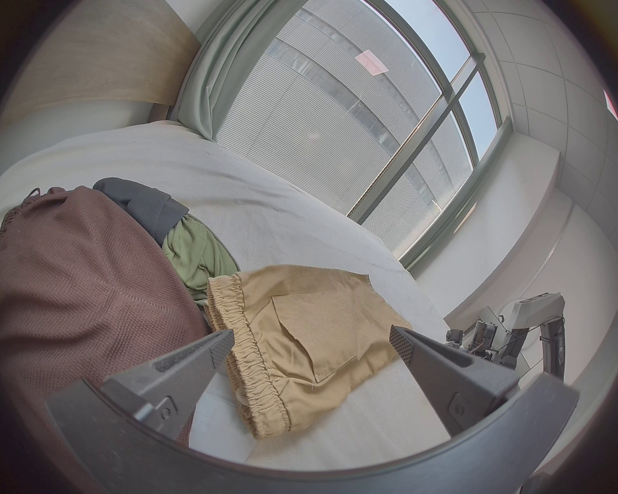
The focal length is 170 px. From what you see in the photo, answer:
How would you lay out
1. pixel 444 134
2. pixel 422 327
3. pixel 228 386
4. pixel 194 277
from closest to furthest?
pixel 228 386
pixel 194 277
pixel 422 327
pixel 444 134

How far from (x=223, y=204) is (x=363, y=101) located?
1291 mm

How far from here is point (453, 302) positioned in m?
1.480

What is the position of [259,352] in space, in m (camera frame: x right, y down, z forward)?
(-0.047, 0.102, 0.141)

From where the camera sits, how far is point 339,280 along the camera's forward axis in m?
0.366

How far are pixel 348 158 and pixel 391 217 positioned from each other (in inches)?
30.15

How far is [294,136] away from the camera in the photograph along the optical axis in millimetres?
1005

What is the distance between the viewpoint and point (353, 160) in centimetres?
121.5

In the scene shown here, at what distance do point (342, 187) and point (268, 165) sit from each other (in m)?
0.629

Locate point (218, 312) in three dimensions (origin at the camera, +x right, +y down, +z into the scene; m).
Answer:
(-0.084, 0.061, 0.138)

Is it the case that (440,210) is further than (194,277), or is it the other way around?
(440,210)

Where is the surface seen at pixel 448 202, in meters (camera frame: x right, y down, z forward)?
(1.729, -0.552, 1.641)

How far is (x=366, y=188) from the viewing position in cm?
140.5

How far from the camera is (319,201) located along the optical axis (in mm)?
1177

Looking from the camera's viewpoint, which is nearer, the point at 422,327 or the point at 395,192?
the point at 422,327

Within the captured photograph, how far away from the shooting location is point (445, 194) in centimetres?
159.5

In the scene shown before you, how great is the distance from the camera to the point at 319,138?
41.43 inches

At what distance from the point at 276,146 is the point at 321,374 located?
121.2cm

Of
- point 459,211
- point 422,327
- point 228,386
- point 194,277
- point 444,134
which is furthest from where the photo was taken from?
point 459,211

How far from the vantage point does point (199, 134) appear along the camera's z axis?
703 millimetres

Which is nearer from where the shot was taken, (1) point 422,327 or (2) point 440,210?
(1) point 422,327

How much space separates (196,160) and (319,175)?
3.094ft

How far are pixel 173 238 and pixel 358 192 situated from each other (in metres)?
1.463
